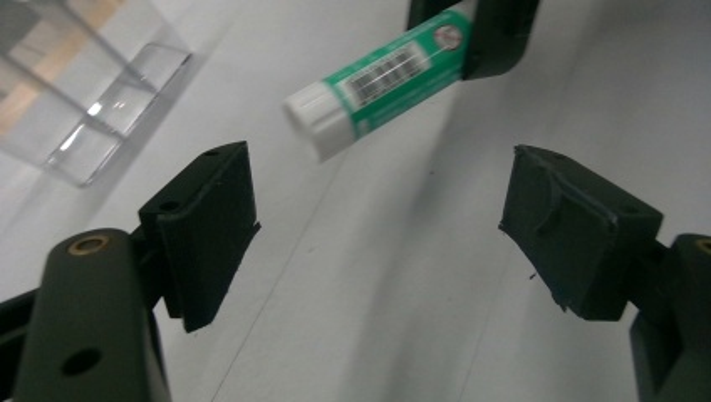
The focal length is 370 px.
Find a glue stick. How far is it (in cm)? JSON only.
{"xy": [369, 92], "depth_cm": 12.0}
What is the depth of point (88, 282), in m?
0.06
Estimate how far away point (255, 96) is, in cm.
23.5
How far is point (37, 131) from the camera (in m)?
0.21
